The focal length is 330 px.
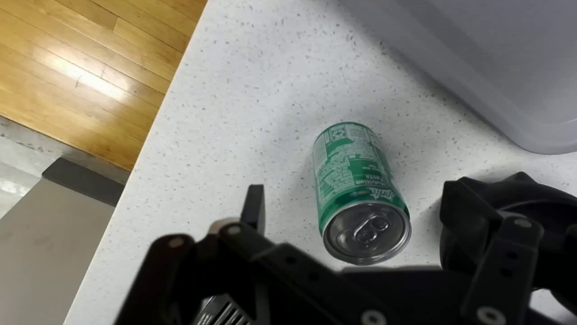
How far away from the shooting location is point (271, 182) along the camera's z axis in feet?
1.021

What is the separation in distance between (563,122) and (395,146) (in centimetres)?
13.4

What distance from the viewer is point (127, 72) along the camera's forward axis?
1158 mm

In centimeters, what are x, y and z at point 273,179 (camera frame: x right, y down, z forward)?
(-1.7, 2.0, 31.0)

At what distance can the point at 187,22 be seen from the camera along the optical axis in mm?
1061

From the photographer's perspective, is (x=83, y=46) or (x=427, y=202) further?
(x=83, y=46)

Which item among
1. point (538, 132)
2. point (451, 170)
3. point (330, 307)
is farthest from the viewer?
point (451, 170)

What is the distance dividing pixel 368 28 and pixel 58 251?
129.7 cm

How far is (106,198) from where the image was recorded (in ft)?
4.430

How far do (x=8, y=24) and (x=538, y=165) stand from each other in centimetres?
145.4

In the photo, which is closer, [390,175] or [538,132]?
[390,175]

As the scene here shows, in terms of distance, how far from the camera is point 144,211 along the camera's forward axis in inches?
13.16

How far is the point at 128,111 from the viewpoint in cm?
124.5

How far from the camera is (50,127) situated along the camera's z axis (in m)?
1.284

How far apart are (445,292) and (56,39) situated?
1.380 meters

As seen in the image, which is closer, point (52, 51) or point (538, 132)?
point (538, 132)

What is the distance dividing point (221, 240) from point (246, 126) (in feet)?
0.582

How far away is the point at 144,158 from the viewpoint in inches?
11.69

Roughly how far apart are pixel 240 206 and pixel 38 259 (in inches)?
43.71

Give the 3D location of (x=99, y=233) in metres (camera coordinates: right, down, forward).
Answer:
(-0.723, 0.282, 1.241)

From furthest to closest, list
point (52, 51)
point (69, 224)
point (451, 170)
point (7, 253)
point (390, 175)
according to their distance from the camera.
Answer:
point (69, 224)
point (52, 51)
point (7, 253)
point (451, 170)
point (390, 175)

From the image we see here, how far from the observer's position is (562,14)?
0.732 ft

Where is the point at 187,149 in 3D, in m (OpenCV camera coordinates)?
(-0.092, -0.008, 0.291)
